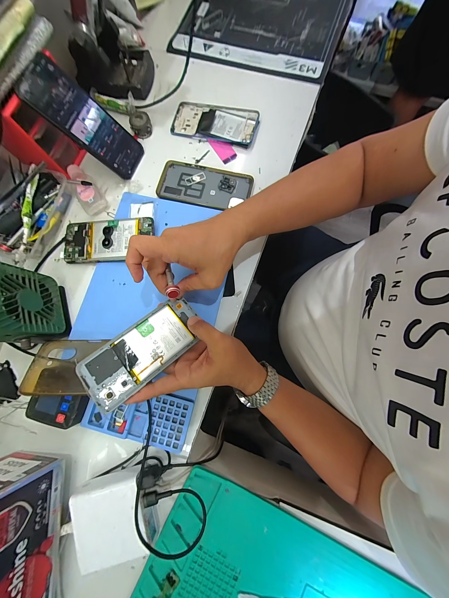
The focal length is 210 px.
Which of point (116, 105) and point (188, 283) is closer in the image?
point (188, 283)

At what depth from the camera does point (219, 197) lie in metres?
0.384

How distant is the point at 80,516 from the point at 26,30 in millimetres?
652

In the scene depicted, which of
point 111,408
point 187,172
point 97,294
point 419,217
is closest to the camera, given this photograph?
point 419,217

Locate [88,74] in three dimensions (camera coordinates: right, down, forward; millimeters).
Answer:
(-260, -429, 408)

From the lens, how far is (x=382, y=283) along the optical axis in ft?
0.772

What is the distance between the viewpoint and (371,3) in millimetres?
1563

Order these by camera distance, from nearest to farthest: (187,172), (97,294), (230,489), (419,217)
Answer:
1. (419,217)
2. (230,489)
3. (97,294)
4. (187,172)

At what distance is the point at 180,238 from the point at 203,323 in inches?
4.41

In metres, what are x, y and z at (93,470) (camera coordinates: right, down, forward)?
(-0.191, 0.250, 0.310)

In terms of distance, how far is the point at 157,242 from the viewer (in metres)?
0.235

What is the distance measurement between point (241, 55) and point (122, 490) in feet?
2.613

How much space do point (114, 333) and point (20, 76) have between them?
382 mm

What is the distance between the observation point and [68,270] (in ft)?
1.229

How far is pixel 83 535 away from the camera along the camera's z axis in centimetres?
25.8

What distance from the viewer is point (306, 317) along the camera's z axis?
35.5 cm

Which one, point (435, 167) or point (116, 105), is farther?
point (116, 105)

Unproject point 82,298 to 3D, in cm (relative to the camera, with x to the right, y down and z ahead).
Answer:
(-24.0, 0.0, 36.3)

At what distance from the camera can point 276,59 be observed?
44.1 cm

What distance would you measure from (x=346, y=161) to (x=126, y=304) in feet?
1.277

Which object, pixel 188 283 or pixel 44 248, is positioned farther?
pixel 44 248

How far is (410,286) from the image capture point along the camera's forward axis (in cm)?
20.0

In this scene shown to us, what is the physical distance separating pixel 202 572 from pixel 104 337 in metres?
0.342
